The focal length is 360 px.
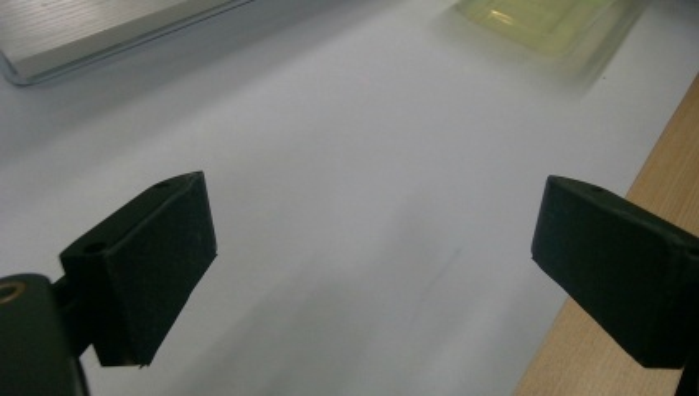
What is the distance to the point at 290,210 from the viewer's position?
0.16 m

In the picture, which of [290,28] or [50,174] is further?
[290,28]

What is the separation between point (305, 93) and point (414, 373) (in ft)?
0.49

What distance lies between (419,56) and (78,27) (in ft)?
0.63

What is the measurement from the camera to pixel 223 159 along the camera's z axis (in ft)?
0.55

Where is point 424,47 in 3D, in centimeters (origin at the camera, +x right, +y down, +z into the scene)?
(4.9, -9.9, 23.5)

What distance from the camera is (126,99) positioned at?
18.2cm

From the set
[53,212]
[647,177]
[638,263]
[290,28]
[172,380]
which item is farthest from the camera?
[290,28]

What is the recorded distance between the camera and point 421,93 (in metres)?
0.21

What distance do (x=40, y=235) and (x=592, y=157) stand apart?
263 millimetres

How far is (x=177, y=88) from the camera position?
190 mm

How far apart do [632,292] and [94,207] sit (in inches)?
7.03

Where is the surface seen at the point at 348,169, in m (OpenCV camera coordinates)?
(-0.001, -0.014, 0.172)

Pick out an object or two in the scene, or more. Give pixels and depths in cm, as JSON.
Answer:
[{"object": "container", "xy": [544, 17], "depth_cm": 27.3}]

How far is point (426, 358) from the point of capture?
0.13 meters

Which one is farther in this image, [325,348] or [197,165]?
[197,165]

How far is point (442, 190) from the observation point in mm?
171

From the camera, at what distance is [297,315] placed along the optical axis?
0.430 ft
